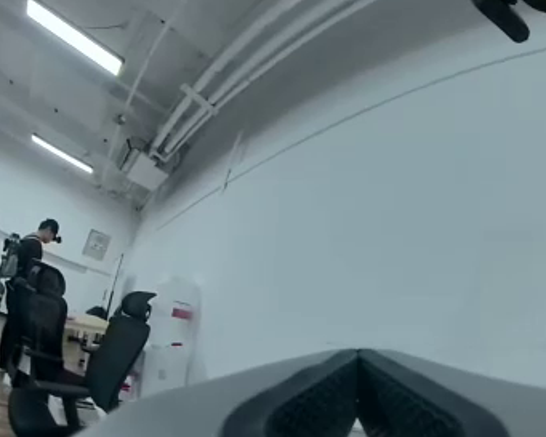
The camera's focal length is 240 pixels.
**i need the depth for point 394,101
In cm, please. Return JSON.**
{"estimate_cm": 96.8}

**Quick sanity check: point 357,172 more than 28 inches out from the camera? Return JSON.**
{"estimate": true}

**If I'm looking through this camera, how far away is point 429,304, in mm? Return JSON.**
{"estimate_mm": 529}

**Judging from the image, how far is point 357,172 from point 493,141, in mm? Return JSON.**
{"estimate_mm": 542}

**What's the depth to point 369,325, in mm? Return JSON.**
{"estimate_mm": 650}

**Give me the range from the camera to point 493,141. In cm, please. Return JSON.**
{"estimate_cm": 54.1}

